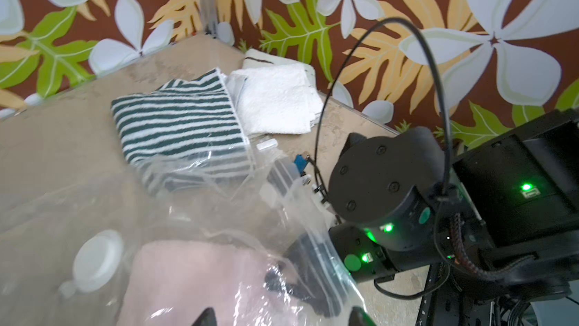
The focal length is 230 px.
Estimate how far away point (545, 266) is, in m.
0.14
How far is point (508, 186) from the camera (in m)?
0.15
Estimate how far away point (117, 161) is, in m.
0.38
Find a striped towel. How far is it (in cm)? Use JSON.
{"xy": [185, 142], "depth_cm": 38.3}
